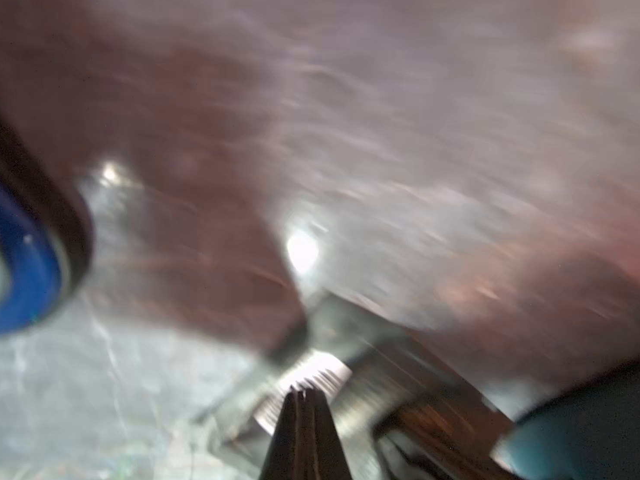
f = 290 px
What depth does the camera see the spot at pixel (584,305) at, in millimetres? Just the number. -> 140
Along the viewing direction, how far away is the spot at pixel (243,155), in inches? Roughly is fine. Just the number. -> 2
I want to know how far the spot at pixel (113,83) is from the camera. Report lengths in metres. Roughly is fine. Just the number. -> 0.05
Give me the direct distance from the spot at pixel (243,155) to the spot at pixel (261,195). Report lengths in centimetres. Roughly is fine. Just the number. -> 1
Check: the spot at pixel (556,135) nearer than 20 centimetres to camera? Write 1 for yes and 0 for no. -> 1
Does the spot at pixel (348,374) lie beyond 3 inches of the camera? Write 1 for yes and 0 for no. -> 1
